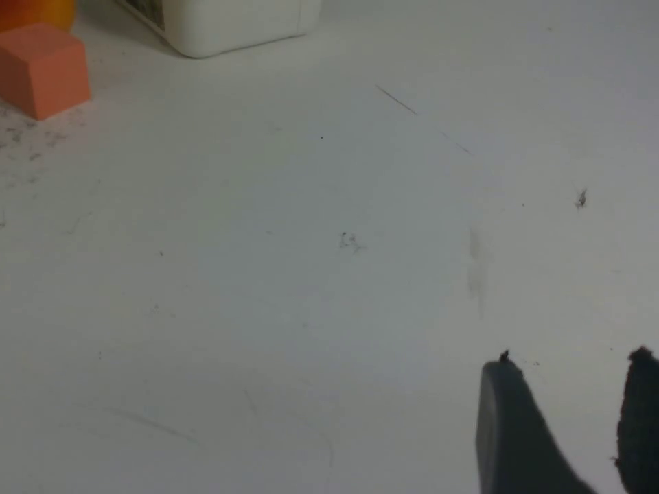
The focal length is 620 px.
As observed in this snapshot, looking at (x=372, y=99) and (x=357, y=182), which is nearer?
(x=357, y=182)

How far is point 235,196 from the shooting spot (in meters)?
0.327

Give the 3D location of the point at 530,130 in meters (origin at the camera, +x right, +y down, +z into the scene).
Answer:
(0.130, -0.075, 0.404)

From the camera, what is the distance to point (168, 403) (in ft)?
0.764

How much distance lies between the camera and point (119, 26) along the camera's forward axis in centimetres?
45.5

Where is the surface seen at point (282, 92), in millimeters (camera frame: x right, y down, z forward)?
(-31, -101, 410)

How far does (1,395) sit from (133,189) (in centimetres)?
12.7

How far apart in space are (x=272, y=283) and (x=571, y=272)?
148mm

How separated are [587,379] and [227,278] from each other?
0.161 m

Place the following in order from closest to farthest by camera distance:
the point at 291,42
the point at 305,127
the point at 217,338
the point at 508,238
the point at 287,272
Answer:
the point at 217,338, the point at 287,272, the point at 508,238, the point at 305,127, the point at 291,42

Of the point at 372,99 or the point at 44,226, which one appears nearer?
the point at 44,226

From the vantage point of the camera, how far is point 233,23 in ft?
1.387

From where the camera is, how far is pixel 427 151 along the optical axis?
0.375 metres

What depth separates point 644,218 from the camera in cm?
34.5

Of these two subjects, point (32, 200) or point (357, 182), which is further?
point (357, 182)

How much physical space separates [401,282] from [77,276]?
14.5 cm

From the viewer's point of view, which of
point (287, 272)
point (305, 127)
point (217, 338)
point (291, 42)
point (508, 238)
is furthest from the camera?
point (291, 42)

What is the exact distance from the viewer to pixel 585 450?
234mm

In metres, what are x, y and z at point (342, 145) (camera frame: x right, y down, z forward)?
(0.008, -0.061, 0.372)

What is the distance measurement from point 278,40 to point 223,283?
0.812 ft

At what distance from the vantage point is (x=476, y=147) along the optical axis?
0.383 meters

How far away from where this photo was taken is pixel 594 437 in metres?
0.239

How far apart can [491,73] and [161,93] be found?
23.5 cm
